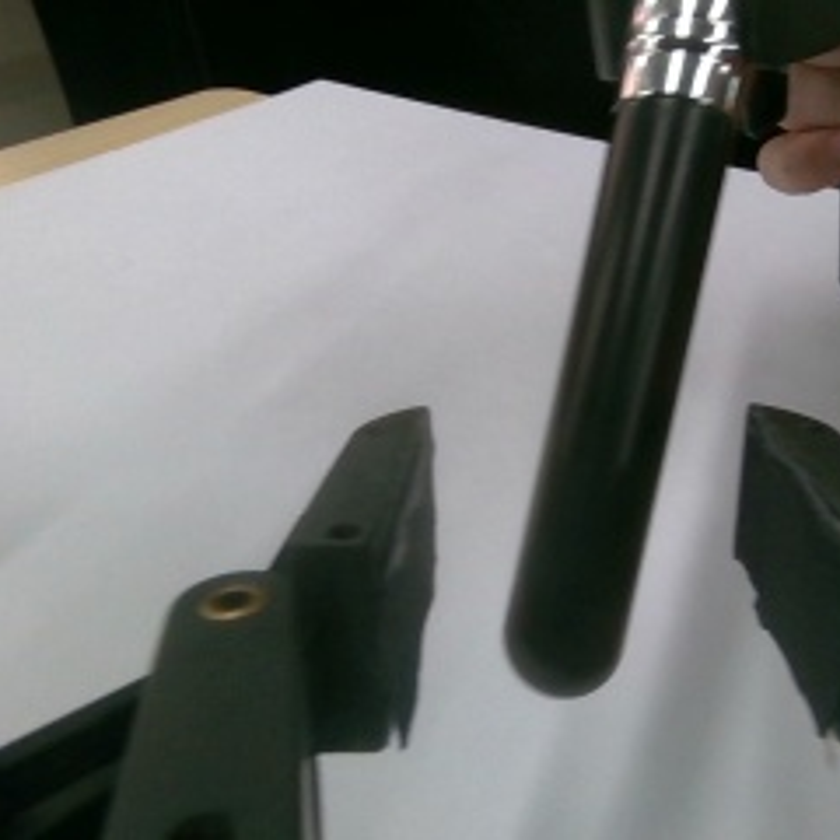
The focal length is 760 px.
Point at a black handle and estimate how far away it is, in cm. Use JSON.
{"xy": [621, 383], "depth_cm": 9.5}
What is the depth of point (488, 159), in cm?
48.9
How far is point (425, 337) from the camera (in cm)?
31.4
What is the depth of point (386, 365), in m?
0.296
